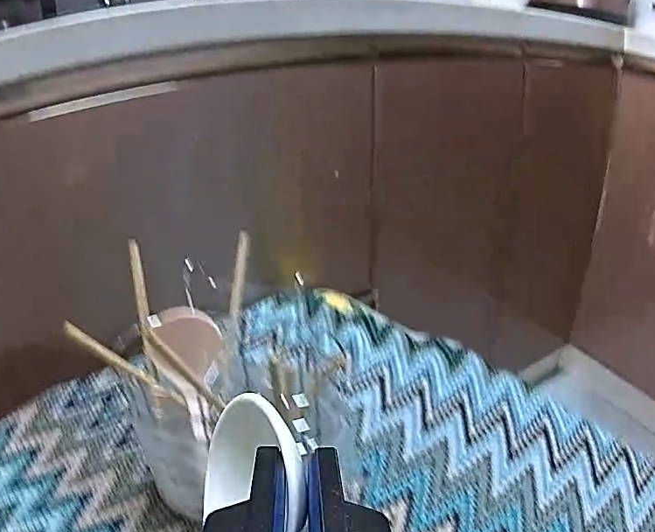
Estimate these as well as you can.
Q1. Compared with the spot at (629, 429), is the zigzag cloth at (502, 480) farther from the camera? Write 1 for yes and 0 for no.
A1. 0

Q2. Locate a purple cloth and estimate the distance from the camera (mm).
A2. not in frame

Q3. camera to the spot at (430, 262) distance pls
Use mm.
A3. around 788 mm

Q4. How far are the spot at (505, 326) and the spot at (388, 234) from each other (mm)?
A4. around 403 mm

